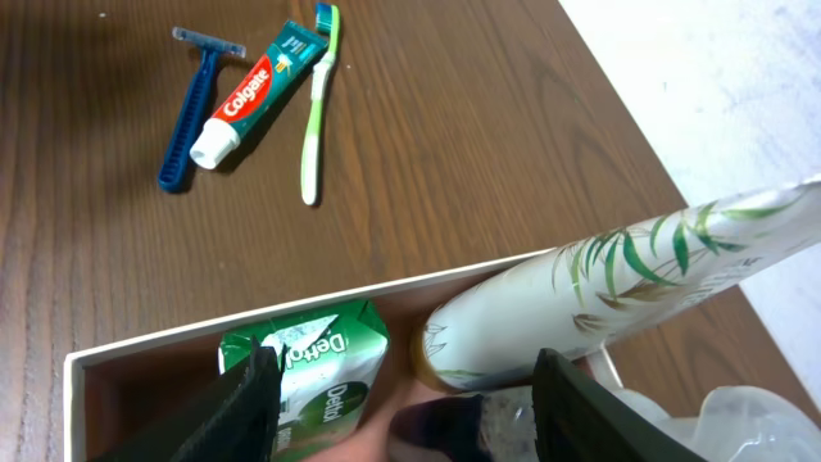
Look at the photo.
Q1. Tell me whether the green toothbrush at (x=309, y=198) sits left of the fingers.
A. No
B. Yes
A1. B

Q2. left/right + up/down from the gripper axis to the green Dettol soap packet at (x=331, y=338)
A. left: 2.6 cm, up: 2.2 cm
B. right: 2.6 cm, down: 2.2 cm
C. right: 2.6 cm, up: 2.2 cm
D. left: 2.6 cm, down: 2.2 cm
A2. D

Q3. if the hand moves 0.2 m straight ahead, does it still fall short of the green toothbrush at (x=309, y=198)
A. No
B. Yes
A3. A

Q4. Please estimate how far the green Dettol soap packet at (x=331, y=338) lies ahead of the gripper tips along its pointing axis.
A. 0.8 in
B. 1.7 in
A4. B

